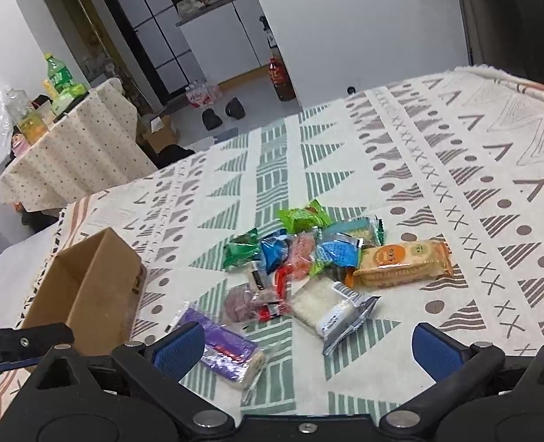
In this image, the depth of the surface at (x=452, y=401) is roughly 6cm.
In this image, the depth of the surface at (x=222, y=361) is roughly 28cm.
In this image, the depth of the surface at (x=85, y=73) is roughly 249cm.
